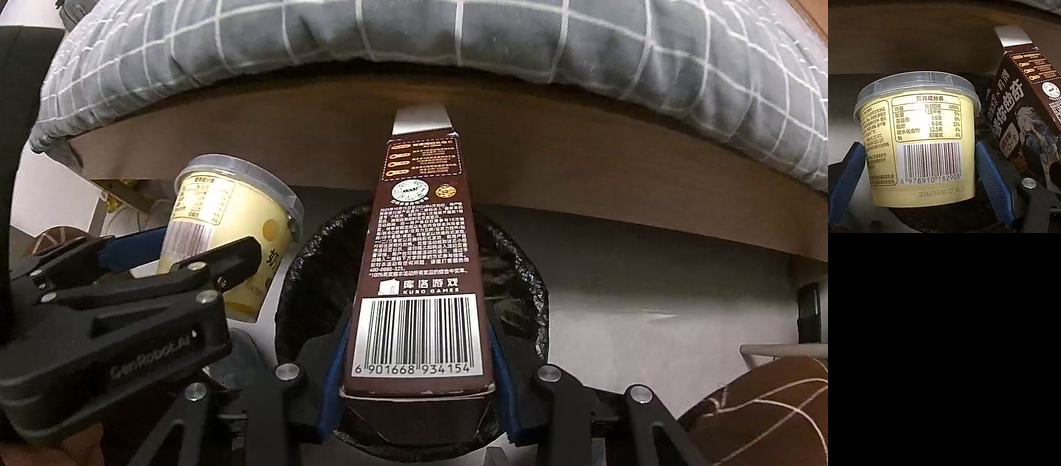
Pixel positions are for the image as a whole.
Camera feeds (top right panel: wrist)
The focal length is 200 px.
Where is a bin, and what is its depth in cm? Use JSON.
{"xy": [953, 228], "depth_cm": 27.5}
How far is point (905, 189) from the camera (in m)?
0.091
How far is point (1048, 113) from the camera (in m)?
0.124
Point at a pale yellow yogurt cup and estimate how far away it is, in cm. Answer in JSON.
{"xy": [918, 137], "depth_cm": 9.7}
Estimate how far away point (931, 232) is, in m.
0.253
